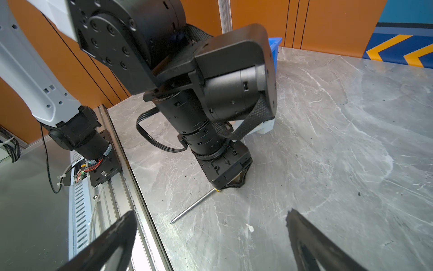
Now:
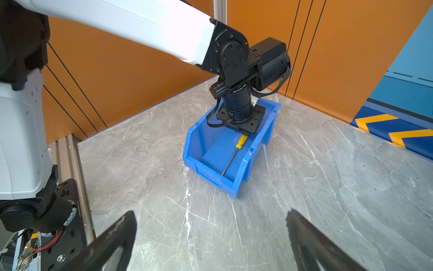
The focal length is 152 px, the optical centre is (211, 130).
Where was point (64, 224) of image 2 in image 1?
[104, 154]
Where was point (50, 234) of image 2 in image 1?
[94, 161]
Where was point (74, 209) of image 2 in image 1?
[109, 145]
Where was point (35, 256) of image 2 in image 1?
[86, 175]
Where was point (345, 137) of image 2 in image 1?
[354, 67]
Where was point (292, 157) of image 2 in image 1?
[298, 90]
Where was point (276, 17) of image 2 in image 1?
out of view
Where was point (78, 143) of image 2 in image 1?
[108, 109]
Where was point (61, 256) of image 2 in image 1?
[104, 172]
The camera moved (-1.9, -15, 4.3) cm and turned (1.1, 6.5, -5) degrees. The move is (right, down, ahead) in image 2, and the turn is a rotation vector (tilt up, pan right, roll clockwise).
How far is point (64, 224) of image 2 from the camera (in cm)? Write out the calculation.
In image 1: (104, 154)
Lens distortion: small, but non-square pixels can throw off triangulation
Estimated depth ≈ 32.6 cm
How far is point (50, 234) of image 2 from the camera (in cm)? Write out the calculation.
In image 1: (94, 161)
Lens distortion: small, but non-square pixels can throw off triangulation
Estimated depth ≈ 31.5 cm
